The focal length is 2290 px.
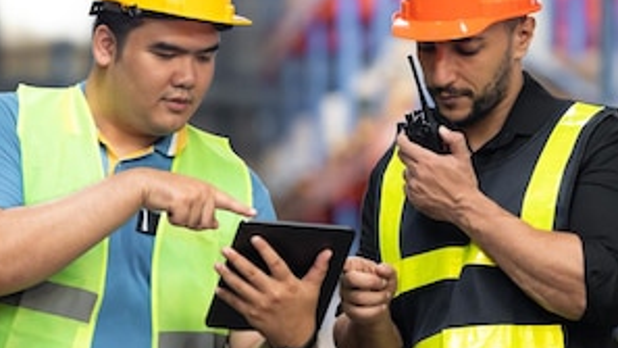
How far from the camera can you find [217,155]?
171 inches

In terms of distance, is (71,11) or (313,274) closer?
(313,274)

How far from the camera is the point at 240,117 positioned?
27.5 m

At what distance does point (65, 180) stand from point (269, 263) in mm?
396

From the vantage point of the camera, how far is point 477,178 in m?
4.23

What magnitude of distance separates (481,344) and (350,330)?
0.31m

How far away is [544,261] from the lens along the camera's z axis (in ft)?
13.1

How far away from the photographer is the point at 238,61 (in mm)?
27508

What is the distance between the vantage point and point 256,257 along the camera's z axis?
4.09 meters

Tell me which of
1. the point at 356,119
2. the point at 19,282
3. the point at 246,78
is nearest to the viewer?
the point at 19,282

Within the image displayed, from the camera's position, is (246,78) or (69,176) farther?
(246,78)

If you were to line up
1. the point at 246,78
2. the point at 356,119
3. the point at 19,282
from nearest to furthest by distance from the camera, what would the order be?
the point at 19,282, the point at 356,119, the point at 246,78

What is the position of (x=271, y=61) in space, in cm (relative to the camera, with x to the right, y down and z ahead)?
(-42, -127, 2589)

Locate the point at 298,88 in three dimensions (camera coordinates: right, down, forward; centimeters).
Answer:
(-11, -91, 2437)

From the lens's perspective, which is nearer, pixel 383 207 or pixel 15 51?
pixel 383 207

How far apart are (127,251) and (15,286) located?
0.88 feet

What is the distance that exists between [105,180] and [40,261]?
0.59 ft

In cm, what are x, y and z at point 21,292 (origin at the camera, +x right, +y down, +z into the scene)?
(-51, 21, 405)

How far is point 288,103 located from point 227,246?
20.5m

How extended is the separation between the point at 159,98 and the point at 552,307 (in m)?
0.80

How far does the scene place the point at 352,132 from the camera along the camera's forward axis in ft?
58.6

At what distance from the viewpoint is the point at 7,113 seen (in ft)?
13.6

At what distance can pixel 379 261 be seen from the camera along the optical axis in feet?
14.5
